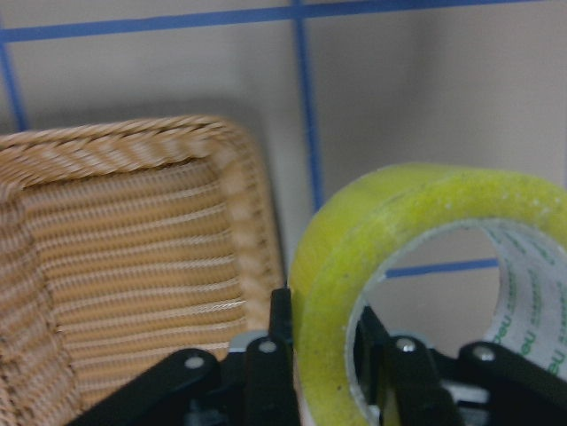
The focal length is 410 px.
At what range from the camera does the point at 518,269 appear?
0.161 metres

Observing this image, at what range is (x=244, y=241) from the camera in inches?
14.91

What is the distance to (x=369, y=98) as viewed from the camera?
37.0 centimetres

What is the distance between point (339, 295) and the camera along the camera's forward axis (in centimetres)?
11.8

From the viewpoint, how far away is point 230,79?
357 mm

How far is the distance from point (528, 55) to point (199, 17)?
29.1 cm

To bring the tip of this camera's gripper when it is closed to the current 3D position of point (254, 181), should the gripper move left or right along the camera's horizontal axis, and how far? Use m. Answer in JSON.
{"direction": "left", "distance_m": 0.042}

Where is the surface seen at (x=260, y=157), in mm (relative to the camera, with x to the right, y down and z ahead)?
(-27, -49, 378)

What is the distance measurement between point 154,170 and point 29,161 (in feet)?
0.308

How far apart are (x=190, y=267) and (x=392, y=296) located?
20.5 centimetres

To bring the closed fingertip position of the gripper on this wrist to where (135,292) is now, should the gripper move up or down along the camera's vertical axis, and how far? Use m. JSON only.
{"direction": "down", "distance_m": 0.037}

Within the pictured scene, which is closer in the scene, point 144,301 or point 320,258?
point 320,258

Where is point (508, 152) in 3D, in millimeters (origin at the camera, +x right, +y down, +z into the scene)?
(207, -56, 393)

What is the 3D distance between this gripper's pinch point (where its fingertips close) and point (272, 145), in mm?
239

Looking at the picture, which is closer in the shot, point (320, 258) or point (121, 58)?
point (320, 258)

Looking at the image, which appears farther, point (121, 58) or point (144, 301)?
point (144, 301)

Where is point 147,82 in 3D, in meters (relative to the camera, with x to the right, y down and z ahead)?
(-0.121, -0.110, 0.352)

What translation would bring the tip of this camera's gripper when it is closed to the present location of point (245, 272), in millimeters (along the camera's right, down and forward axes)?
(-54, 18, 230)

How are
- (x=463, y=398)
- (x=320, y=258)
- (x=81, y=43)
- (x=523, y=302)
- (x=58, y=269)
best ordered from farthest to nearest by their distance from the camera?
1. (x=58, y=269)
2. (x=81, y=43)
3. (x=523, y=302)
4. (x=320, y=258)
5. (x=463, y=398)

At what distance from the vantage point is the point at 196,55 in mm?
350

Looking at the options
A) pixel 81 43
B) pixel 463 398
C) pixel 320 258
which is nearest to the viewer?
pixel 463 398

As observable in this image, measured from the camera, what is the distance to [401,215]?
0.386 feet

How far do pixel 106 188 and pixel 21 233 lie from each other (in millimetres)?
87

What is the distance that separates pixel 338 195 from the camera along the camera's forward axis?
15.8 centimetres

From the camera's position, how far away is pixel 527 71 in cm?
37.5

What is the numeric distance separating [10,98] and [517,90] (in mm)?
444

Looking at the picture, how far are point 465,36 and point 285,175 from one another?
0.199 meters
